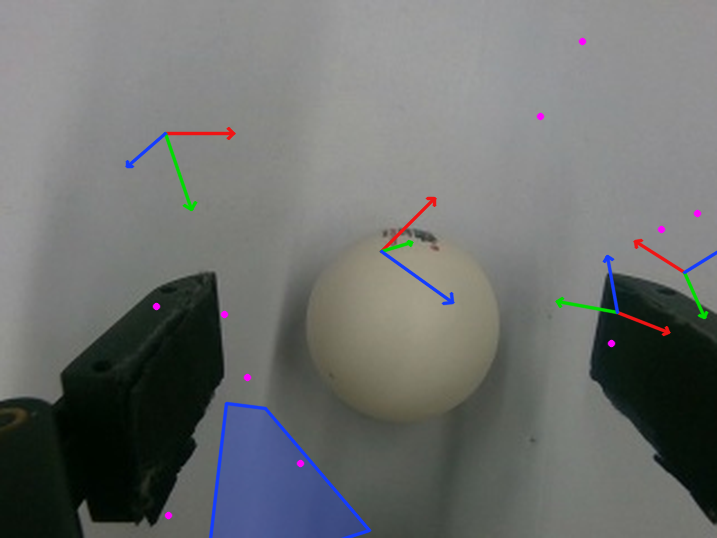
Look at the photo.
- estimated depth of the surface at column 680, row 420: 7.3 centimeters
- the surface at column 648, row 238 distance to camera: 12.3 centimeters
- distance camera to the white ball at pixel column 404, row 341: 9.0 centimeters
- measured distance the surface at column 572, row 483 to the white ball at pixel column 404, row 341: 6.8 centimeters
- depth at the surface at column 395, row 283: 9.1 centimeters
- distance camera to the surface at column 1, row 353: 13.6 centimeters
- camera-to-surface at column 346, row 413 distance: 12.7 centimeters
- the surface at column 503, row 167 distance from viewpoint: 12.8 centimeters
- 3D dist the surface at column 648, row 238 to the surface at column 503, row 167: 4.1 centimeters
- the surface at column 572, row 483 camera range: 12.1 centimeters
